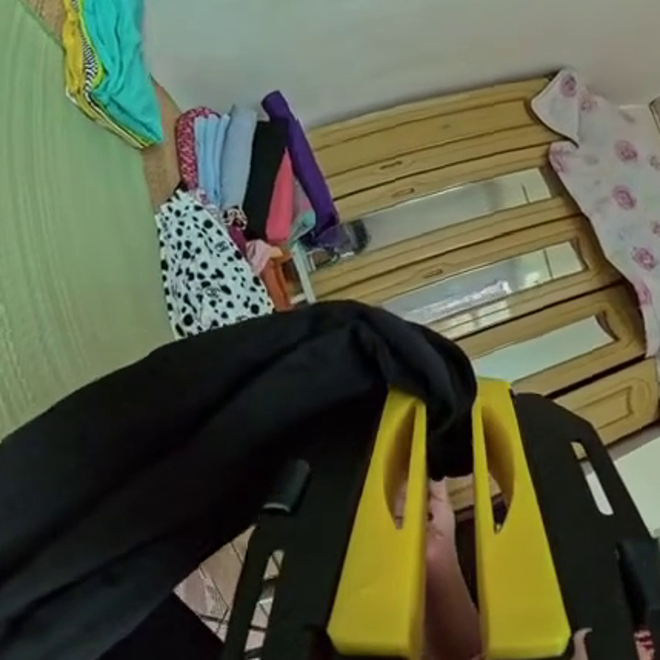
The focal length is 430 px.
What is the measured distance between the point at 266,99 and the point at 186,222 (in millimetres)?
564

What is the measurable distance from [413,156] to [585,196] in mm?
752

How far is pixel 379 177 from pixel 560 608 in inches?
70.37

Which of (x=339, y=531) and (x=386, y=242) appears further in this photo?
(x=386, y=242)

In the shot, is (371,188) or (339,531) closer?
(339,531)

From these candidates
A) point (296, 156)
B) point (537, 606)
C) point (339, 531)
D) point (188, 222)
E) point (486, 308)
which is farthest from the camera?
point (486, 308)

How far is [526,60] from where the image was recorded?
157.8cm

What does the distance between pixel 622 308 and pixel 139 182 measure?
1.818 m

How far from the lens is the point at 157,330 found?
0.800 metres

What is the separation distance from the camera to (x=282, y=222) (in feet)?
4.539

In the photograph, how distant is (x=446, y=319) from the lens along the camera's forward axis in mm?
1712

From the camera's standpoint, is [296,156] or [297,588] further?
[296,156]

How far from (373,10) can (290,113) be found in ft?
1.362

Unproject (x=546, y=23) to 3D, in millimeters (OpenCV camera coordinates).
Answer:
(732, -1232, 1320)

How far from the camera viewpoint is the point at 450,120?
67.18 inches

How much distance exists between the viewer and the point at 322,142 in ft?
5.719

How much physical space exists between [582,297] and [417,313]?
2.374 feet

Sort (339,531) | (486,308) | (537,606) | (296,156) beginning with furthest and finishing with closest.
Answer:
(486,308) → (296,156) → (339,531) → (537,606)

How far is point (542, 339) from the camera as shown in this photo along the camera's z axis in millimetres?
1635

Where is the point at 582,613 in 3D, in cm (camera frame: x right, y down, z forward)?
(3.8, 4.5, 5.0)

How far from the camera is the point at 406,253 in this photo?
1716 millimetres

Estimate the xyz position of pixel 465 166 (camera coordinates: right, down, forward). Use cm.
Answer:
(52.6, -69.1, 168.3)

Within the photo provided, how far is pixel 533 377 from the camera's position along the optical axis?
1.573m
